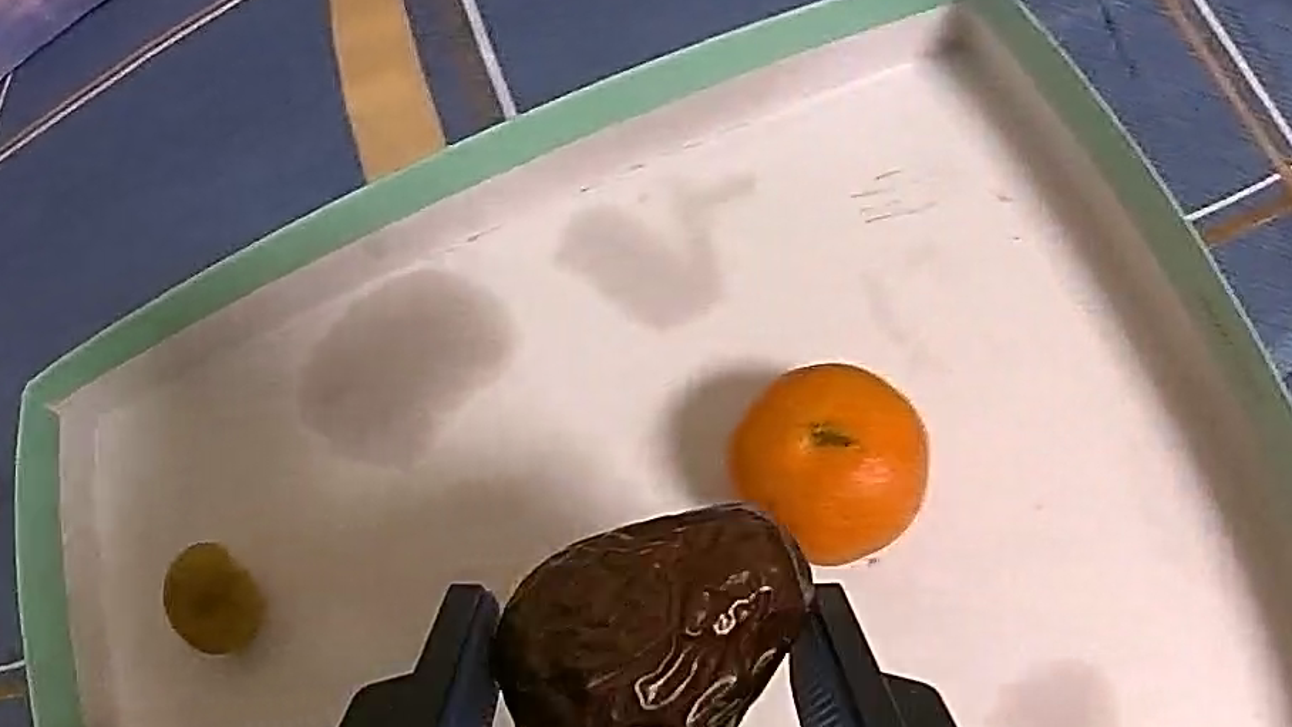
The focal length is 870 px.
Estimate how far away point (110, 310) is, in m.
0.247
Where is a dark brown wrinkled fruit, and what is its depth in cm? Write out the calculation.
Location: (636, 642)
Opposite edges: (512, 715), (806, 568)
Size in the image = sqrt((806 - 512)^2 + (715 - 568)^2) = 329 px
Physical size: about 4.3 cm
Depth = focal length * physical size / size in the image = 870 * 4.3 / 329 = 11.4 cm
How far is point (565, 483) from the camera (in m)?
0.195
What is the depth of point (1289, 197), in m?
0.180
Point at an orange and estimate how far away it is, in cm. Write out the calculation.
Location: (825, 450)
Opposite edges: (764, 390), (907, 527)
Size in the image = sqrt((907 - 764)^2 + (527 - 390)^2) = 198 px
Physical size: about 3.7 cm
Depth = focal length * physical size / size in the image = 870 * 3.7 / 198 = 16.3 cm
